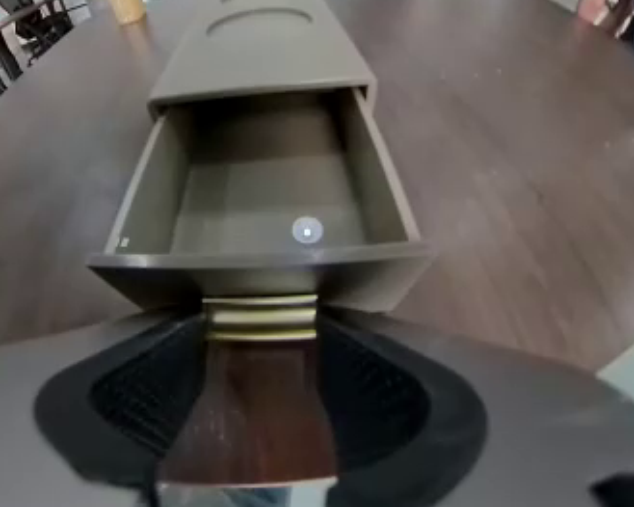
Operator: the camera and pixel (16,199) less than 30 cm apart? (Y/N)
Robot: Y
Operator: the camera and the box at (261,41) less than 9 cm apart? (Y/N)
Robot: N
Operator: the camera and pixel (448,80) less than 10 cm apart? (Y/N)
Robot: N
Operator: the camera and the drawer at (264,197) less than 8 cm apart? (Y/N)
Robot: N
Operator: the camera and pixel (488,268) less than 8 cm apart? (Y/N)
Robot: N
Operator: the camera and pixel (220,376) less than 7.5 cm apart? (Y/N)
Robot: N
